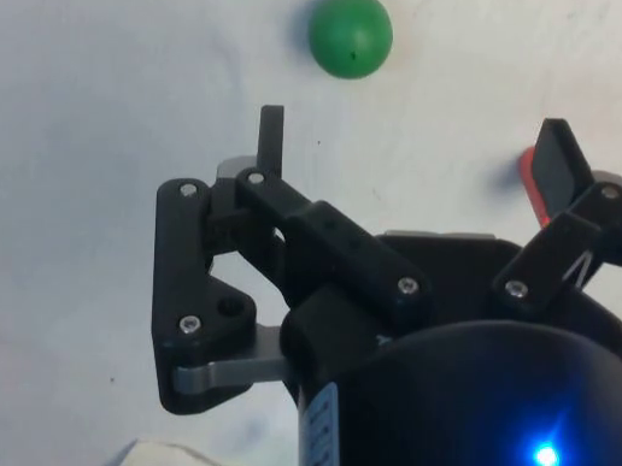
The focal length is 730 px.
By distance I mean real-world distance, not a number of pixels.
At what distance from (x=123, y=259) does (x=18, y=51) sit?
0.162 metres

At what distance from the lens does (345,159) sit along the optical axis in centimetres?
45.8

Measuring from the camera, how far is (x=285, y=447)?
67.2cm

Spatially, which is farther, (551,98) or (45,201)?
(45,201)

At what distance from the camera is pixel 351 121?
0.439 metres

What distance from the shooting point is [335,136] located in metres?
0.446

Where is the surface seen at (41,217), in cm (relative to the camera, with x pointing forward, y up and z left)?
(48.8, 1.0, 17.7)

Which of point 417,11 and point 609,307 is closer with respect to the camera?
point 417,11

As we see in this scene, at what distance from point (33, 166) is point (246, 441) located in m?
0.328

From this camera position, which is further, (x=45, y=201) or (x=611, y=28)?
(x=45, y=201)

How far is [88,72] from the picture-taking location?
0.416m

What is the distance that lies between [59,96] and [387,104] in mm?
190

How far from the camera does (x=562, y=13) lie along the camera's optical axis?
15.56 inches

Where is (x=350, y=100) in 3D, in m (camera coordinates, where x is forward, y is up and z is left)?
(0.430, 0.078, -0.023)

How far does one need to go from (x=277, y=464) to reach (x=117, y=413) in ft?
0.520

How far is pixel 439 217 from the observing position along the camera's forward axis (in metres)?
0.492

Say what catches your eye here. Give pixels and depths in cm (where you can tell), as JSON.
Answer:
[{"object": "cylinder", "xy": [526, 178]}, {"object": "green ball", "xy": [351, 34], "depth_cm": 36.2}]

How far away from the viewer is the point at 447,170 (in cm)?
46.5
